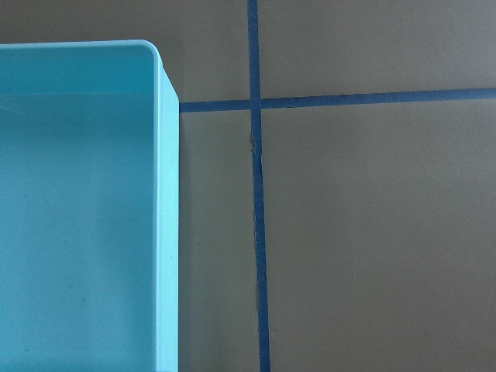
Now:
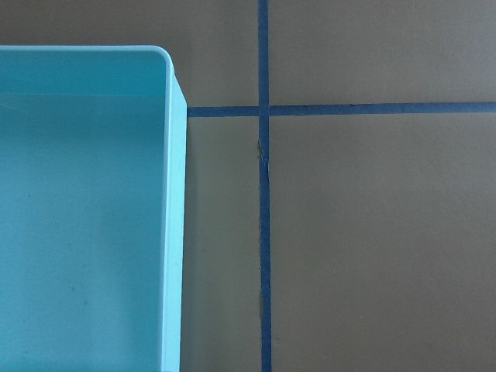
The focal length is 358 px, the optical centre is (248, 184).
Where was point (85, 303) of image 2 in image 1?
[83, 299]
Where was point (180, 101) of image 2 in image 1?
[170, 96]
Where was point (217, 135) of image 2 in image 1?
[209, 129]
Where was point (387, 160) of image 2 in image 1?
[381, 150]
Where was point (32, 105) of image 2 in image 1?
[27, 105]
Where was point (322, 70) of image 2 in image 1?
[313, 61]
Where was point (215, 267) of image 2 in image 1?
[210, 261]
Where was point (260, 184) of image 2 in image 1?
[254, 177]
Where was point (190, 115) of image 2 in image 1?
[182, 111]
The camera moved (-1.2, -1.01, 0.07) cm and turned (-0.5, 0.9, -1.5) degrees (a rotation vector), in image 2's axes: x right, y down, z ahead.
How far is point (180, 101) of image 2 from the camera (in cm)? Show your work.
In image 1: (170, 96)
Lens distortion: small
Without the rotation = (170, 96) rotated by (0.5, -0.9, 1.5) degrees = (166, 90)
Parallax in x = 166 - 180 = -14 px
Pixels from centre = 166 - 248 = -82 px
Depth = (focal length · move right - pixels from centre · move ahead) / parallax = (358 · (-1.2) - (-82) · 0.07) / (-14) = (-429.6 - (-5.74)) / (-14) = -423.86 / (-14) = 30.3 cm
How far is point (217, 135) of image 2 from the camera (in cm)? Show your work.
In image 1: (209, 129)
Lens distortion: small
Without the rotation = (209, 129) rotated by (0.5, -0.9, 1.5) degrees = (205, 125)
Parallax in x = 205 - 217 = -12 px
Pixels from centre = 205 - 248 = -43 px
Depth = (focal length · move right - pixels from centre · move ahead) / parallax = (358 · (-1.2) - (-43) · 0.07) / (-12) = (-429.6 - (-3.01)) / (-12) = -426.59 / (-12) = 35.5 cm
